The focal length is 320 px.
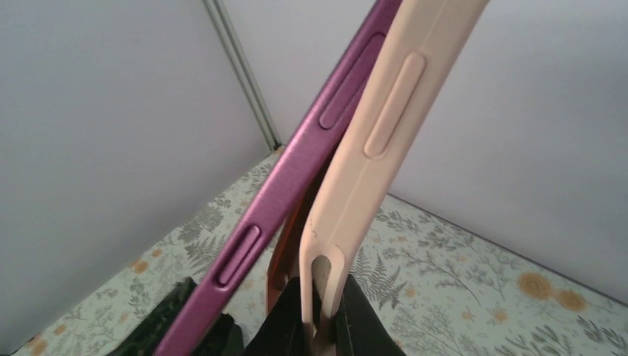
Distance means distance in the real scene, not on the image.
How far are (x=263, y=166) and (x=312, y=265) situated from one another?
732mm

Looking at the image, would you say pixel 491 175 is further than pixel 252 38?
No

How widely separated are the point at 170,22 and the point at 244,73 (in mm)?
176

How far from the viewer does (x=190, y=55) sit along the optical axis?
65.2 centimetres

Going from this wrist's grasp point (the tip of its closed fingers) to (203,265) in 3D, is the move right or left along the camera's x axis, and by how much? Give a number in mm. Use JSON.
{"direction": "left", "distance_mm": 217}

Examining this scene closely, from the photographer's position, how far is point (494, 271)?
1.494 ft

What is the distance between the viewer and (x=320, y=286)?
68mm

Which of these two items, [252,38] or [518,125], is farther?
[252,38]

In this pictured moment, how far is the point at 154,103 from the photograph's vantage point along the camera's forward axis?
0.640 m

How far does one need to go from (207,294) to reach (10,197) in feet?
2.264

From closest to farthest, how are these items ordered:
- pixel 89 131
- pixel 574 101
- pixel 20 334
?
1. pixel 574 101
2. pixel 89 131
3. pixel 20 334

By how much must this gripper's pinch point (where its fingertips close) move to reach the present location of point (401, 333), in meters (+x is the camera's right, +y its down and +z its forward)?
(0.115, 0.173, 0.334)

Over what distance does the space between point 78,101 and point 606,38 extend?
0.717 meters

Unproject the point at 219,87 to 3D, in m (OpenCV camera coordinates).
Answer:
(-0.217, -0.211, 0.719)

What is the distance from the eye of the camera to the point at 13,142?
0.519 metres

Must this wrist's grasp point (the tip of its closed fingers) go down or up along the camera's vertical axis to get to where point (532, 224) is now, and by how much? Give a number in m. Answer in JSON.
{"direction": "down", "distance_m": 0.024}

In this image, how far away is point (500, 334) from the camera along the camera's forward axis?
39.7cm

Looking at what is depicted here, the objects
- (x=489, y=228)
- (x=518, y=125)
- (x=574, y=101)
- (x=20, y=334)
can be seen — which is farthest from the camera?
(x=20, y=334)

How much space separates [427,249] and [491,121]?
0.752 ft

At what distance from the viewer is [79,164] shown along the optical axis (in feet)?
1.940

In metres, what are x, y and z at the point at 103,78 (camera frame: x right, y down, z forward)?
(-0.382, -0.185, 0.567)

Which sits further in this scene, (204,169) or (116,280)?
(204,169)

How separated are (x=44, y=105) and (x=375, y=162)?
0.673m

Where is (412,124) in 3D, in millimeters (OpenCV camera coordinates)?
(16, -9, 54)

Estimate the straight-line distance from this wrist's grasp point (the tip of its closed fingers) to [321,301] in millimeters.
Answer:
28

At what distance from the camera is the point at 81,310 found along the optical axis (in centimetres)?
60.3

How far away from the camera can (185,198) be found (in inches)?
29.99
